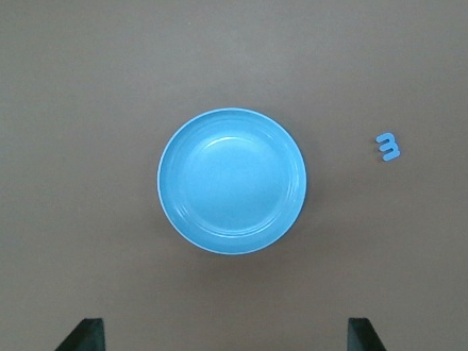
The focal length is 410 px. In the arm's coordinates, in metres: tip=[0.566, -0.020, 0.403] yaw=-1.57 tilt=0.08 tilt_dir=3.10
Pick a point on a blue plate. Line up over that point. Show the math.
Blue plate: at (232, 172)
Going straight down, the gripper lands at: (246, 168)
Offset right in the picture ≈ -0.020 m
Offset up in the picture ≈ -0.005 m
Picture right, in the arm's axes = (cos(yaw), sin(yaw)) = (cos(-1.57), sin(-1.57)) = (0.001, -1.000)
Picture up, in the arm's axes = (-sin(yaw), cos(yaw)) = (1.000, 0.001)
Move = offset right * picture right + offset up * picture up = -0.020 * (0.001, -1.000) + (-0.005) * (1.000, 0.001) = (-0.005, 0.020) m
New position = tip + move = (0.566, -0.020) + (-0.005, 0.020) = (0.561, 0.000) m
Length of the move = sqrt((-0.005)^2 + 0.020^2) = 0.021 m
Lined up before moving (within 0.02 m)? 0.021 >= 0.02, so no
